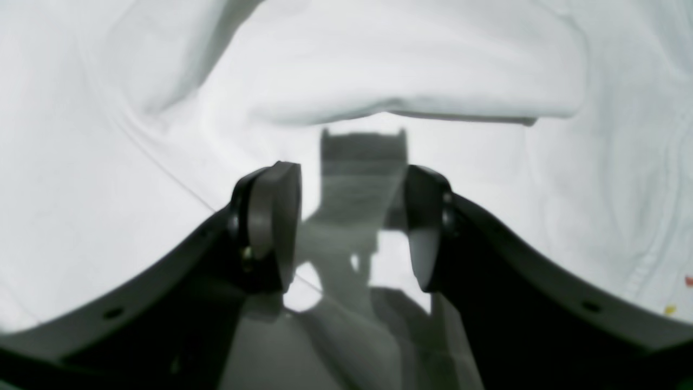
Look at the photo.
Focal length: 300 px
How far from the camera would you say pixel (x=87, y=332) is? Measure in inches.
About 1.8 inches from the camera.

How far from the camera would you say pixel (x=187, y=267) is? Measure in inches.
About 2.6 inches from the camera.

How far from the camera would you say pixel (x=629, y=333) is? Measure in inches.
About 1.7 inches from the camera.

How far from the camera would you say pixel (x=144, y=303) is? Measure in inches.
About 2.1 inches from the camera.

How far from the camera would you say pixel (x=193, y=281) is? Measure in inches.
About 2.6 inches from the camera.

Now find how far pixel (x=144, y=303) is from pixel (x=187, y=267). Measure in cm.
It's about 1.2 centimetres.

